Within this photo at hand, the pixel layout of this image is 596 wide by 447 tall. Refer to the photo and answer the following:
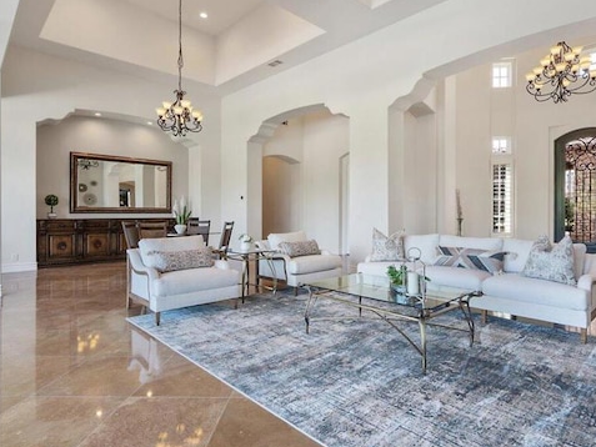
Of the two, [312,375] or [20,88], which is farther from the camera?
[20,88]

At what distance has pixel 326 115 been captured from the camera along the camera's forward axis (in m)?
10.1

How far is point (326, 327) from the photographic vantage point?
377 centimetres

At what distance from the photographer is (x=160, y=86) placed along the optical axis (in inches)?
345

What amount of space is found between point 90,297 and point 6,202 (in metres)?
3.37

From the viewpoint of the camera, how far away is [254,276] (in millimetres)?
6593

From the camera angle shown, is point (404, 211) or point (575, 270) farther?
point (404, 211)

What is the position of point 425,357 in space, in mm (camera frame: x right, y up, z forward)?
(913, -954, 2735)

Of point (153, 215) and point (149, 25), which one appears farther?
point (153, 215)

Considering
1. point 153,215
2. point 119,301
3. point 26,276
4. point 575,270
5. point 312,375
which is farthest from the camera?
point 153,215

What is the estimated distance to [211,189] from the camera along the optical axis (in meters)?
9.68

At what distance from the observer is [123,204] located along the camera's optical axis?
29.9ft

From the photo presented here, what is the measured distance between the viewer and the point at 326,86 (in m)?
7.03

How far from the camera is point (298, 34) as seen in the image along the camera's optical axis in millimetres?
6619

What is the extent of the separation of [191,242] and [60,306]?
173 cm

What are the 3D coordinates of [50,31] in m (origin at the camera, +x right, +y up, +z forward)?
(-4.20, 3.28, 6.73)

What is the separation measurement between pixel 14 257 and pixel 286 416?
7.12m

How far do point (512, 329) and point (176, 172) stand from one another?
8469 millimetres

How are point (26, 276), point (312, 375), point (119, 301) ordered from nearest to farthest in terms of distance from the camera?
point (312, 375)
point (119, 301)
point (26, 276)

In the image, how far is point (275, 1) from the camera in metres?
5.25

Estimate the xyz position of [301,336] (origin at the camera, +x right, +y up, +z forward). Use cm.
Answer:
(4, -103, 355)

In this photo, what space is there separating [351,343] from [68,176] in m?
7.65

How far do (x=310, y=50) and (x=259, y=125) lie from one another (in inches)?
88.6
